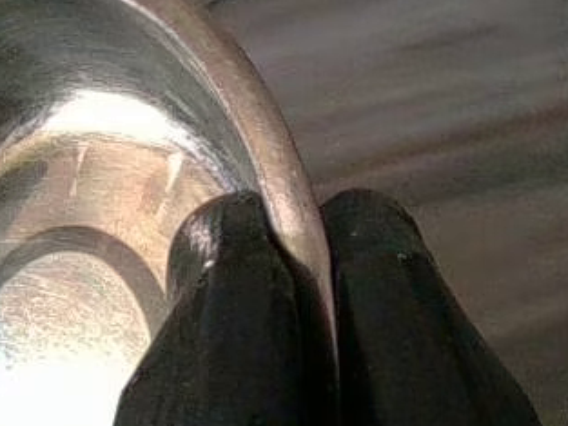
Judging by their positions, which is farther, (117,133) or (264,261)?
(117,133)

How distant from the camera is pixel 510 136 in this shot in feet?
0.688

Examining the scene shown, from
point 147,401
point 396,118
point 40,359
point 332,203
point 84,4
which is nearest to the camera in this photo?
point 147,401

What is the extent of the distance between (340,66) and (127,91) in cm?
15.1

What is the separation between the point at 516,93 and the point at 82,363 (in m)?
0.156

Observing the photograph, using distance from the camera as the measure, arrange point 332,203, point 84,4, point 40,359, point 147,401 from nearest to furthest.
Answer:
1. point 147,401
2. point 332,203
3. point 84,4
4. point 40,359

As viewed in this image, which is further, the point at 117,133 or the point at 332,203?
the point at 117,133

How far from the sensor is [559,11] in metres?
0.269

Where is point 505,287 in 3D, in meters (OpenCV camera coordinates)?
(0.048, 0.016, 0.163)

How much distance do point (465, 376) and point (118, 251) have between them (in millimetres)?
90

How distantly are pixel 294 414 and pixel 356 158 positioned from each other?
6.35 inches

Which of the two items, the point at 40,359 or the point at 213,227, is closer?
the point at 213,227

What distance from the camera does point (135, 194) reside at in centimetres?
14.0

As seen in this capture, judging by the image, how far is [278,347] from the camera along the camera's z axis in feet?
0.218

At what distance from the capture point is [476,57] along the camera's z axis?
25.5 centimetres

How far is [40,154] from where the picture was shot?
6.05 inches

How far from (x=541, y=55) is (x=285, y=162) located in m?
0.186

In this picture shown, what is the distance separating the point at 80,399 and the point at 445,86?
0.525 feet

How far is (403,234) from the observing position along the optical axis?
0.082 meters

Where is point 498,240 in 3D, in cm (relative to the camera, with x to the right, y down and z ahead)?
(5.0, 0.6, 17.5)

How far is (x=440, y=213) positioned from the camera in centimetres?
18.8

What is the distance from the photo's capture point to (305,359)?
0.076 m

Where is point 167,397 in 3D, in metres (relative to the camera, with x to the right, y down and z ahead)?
(-0.010, 0.016, 0.064)
